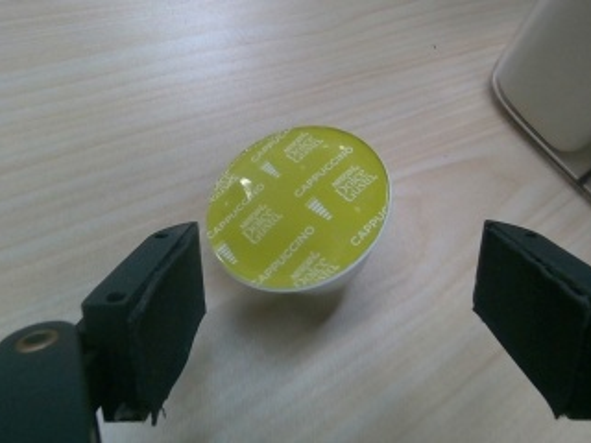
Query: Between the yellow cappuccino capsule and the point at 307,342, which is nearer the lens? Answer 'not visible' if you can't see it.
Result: yellow cappuccino capsule
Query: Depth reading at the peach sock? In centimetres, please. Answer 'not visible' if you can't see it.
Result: not visible
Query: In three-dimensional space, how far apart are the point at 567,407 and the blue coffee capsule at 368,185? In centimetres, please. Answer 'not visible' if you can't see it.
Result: not visible
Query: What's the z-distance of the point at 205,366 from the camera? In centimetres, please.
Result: 12.4
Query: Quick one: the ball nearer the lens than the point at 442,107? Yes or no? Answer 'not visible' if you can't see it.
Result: not visible
